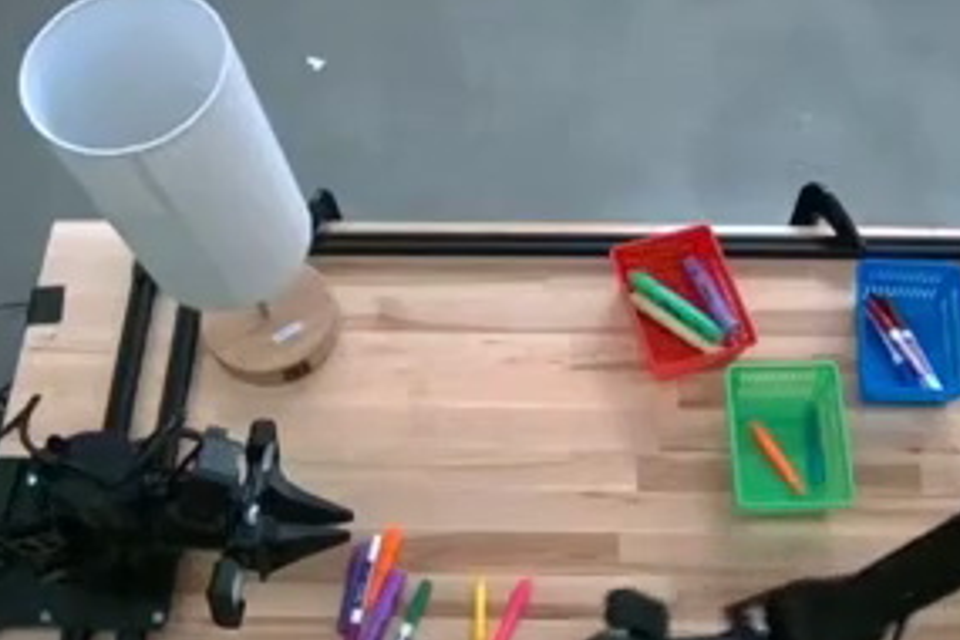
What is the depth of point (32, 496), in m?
0.850
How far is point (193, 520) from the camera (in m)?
0.846
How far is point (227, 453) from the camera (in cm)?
83.5
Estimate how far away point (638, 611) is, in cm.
90.3
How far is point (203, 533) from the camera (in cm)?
86.1
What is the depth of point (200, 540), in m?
0.864
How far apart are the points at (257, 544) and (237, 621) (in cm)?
6.1
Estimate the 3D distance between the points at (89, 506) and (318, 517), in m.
0.185
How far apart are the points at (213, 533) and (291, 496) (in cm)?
6.8
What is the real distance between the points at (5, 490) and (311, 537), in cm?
24.3
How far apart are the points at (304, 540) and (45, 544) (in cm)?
20.1
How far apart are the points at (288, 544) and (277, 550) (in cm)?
1.3
